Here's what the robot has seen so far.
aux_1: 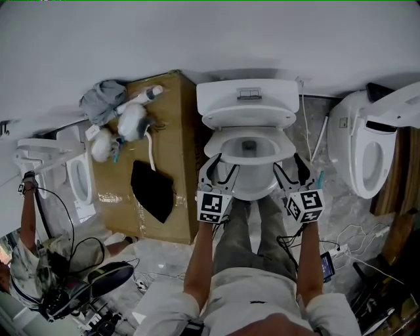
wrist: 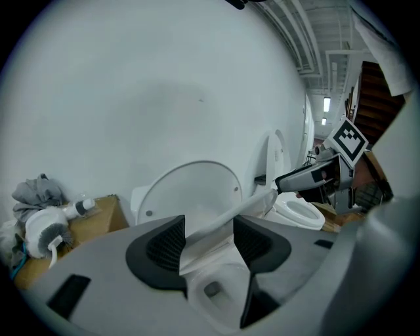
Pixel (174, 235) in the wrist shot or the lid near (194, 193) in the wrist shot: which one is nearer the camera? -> pixel (174, 235) in the wrist shot
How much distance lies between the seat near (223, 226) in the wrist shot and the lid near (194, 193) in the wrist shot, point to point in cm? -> about 16.4 cm
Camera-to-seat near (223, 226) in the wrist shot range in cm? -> about 9.3 cm
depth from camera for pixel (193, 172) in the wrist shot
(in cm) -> about 23.7 cm
